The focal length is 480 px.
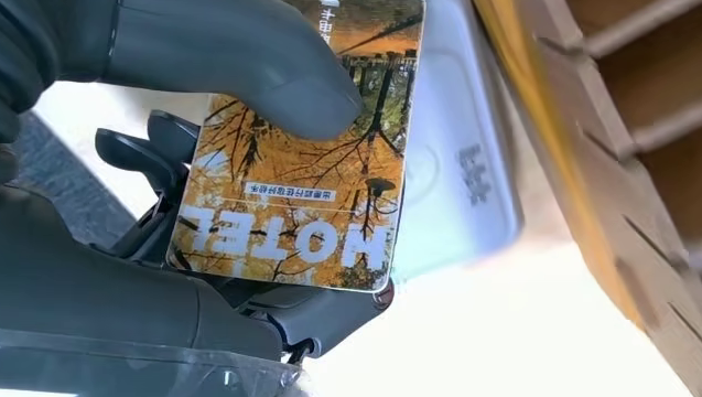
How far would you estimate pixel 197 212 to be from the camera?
11.6cm

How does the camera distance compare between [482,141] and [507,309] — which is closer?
[482,141]

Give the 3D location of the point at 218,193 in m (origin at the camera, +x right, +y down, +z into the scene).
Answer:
(-0.033, -0.001, 0.117)

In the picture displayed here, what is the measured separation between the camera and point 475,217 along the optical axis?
0.611ft

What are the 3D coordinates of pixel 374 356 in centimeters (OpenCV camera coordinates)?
(1.1, 7.9, 23.9)

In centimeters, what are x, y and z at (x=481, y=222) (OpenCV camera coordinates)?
(5.1, 0.9, 18.7)

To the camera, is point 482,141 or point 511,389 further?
point 511,389

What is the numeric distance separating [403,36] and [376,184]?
42 millimetres

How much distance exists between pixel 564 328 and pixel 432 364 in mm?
68

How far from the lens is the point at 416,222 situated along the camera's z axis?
0.606ft

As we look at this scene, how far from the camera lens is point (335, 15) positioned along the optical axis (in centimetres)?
12.7

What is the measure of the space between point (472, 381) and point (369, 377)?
0.054 meters

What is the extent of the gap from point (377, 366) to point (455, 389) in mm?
48

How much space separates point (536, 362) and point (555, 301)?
4.2 cm

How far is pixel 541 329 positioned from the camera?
0.776 feet

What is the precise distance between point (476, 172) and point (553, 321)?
104mm

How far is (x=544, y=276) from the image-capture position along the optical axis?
219 millimetres

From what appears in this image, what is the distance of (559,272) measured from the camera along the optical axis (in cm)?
21.8

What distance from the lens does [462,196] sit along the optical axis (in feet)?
0.596

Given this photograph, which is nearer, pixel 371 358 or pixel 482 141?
pixel 482 141

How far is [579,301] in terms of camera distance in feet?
0.753
